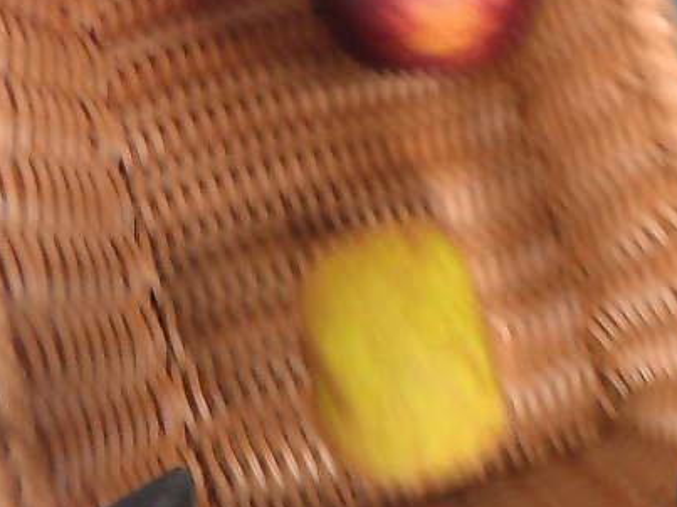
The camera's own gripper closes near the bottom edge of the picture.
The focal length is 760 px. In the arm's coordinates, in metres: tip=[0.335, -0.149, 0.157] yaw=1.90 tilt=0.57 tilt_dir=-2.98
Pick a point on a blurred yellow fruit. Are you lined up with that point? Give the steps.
Blurred yellow fruit: pixel (402, 356)
Spot straight below the gripper: (414, 475)
Offset right in the picture ≈ -0.003 m
Offset up in the picture ≈ 0.029 m
Picture right, in the arm's axes = (cos(yaw), sin(yaw)) = (cos(1.90), sin(1.90)) = (-0.323, 0.946)
Picture up, in the arm's axes = (-sin(yaw), cos(yaw)) = (-0.946, -0.323)
Move = offset right × picture right + offset up × picture up = -0.003 × (-0.323, 0.946) + 0.029 × (-0.946, -0.323) = (-0.026, -0.012) m
Target = tip + move = (0.335, -0.149) + (-0.026, -0.012) = (0.309, -0.161) m
Distance to move = √((-0.026)² + (-0.012)²) = 0.029 m
Lined up (within 0.02 m)? 0.029 ≥ 0.02, so no
